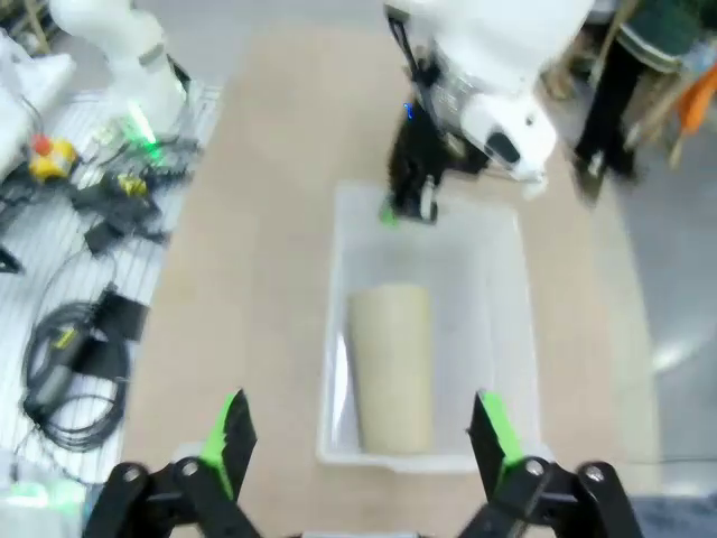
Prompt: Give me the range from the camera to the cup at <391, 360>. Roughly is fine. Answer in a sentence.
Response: Its depth is about 36cm.

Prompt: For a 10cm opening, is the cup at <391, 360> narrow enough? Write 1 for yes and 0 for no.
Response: 1

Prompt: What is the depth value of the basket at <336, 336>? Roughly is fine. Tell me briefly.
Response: 45cm from the camera.

